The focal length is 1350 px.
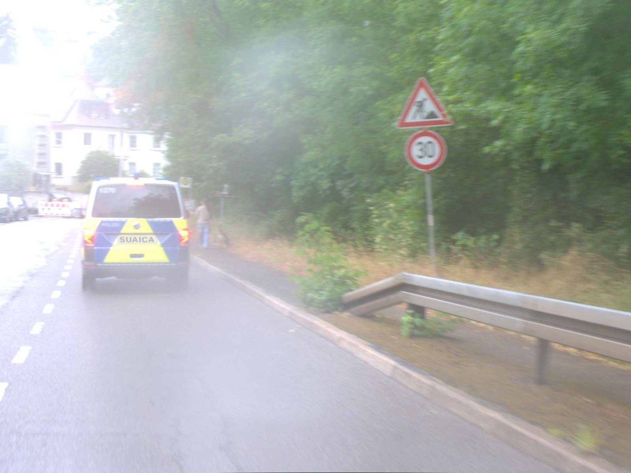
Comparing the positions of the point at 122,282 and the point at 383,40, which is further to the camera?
the point at 383,40

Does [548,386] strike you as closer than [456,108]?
Yes

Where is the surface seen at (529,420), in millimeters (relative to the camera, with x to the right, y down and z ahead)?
(1378, 1178, 8694)

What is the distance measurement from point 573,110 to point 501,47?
10.5 feet

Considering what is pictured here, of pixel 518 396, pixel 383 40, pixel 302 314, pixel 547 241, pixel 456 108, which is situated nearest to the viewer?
pixel 518 396

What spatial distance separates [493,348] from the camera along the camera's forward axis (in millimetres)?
13396

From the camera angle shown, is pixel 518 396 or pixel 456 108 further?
pixel 456 108

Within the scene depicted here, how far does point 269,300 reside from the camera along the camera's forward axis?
2141cm

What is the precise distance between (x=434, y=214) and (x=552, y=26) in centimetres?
852

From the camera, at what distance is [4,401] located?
10.6 meters

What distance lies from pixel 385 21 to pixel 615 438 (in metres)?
18.5

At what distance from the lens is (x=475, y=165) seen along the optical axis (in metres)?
21.3

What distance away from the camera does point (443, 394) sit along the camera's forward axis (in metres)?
10.3

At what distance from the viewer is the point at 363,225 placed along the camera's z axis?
3061cm

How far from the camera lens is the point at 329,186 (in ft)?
107

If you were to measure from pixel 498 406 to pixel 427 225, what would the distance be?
1435cm

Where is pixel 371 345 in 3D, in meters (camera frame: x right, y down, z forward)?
(0.56, 1.08, 13.40)

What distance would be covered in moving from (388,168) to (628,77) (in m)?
14.9

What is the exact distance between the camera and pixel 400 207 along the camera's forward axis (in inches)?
972

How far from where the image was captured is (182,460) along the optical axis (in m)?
8.14

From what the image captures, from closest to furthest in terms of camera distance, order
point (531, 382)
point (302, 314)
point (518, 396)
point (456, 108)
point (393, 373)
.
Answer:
point (518, 396) < point (531, 382) < point (393, 373) < point (302, 314) < point (456, 108)

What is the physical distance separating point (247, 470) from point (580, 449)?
1.90 meters

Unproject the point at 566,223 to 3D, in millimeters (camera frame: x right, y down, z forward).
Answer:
(3681, -186, 19767)
